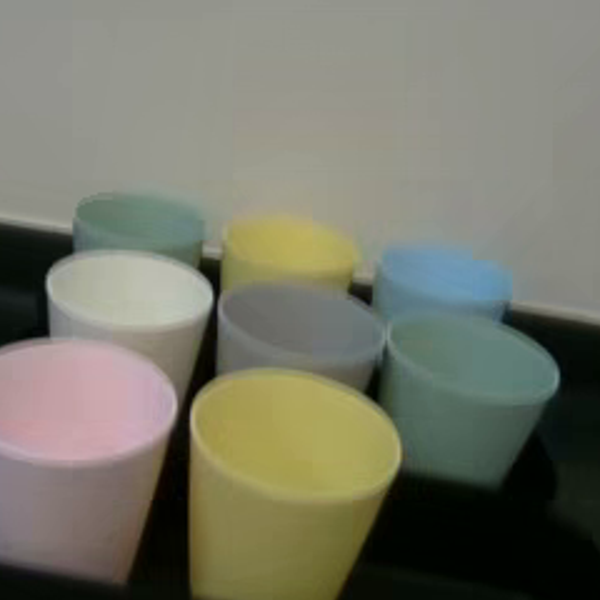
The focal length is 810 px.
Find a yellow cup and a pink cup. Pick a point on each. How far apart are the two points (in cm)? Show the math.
Yellow cup: pixel (296, 443), depth ≈ 32.7 cm
Pink cup: pixel (68, 401), depth ≈ 32.6 cm
Gap in the image plane ≈ 9.3 cm
Depth gap = 32.7 − 32.6 = 0.1 cm
Straight-line distance = √(gap in the image plane² + depth gap²) = √(9.3² + 0.1²) = 9.3 cm
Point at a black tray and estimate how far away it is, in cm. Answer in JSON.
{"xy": [446, 596], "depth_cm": 35.1}
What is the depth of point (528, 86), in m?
0.47
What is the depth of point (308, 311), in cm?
40.4
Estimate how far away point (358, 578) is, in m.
0.35
